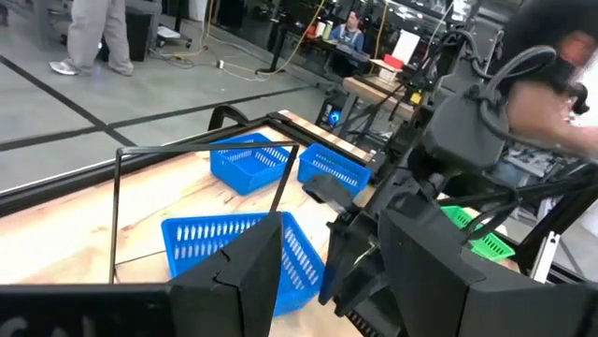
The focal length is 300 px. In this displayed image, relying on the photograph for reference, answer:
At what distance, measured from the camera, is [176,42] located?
150.34 inches

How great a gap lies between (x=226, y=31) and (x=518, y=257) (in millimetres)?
5080

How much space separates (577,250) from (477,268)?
4388 millimetres

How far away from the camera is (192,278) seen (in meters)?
0.060

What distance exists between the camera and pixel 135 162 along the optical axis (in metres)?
0.501

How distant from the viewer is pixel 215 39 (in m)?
4.729

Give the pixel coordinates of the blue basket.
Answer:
(215,241)

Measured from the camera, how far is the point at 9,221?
1.153 ft

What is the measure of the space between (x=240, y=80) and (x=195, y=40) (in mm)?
1075

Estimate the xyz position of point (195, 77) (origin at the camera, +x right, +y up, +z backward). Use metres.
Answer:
(-1.199, 1.059, -3.401)

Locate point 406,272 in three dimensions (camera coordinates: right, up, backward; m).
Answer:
(0.029, -0.028, -0.082)

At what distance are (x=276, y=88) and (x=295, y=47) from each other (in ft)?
2.758

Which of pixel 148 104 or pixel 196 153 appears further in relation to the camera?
pixel 148 104

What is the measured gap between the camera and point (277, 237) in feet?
0.284

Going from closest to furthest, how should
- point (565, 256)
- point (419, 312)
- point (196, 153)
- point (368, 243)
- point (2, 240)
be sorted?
1. point (419, 312)
2. point (368, 243)
3. point (2, 240)
4. point (196, 153)
5. point (565, 256)

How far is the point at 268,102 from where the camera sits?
346.3cm

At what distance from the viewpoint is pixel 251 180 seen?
0.534 metres

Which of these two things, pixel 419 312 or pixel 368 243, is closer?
pixel 419 312
